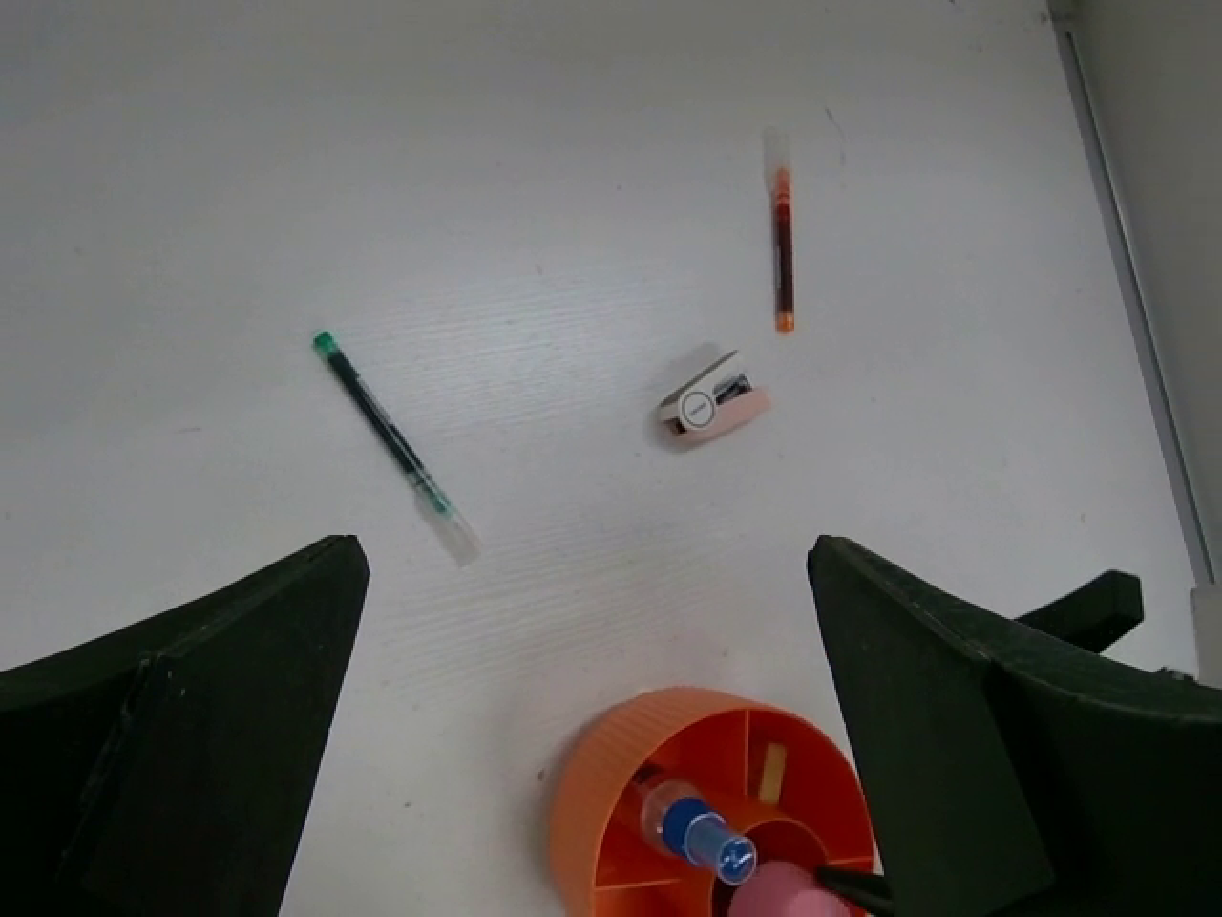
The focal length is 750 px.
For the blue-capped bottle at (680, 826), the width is 24 mm.
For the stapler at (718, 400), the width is 38 mm.
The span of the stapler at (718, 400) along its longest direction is 56 mm.
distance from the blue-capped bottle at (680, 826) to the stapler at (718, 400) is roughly 240 mm
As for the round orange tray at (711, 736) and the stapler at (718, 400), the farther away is the stapler.
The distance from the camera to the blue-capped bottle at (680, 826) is 294 mm.
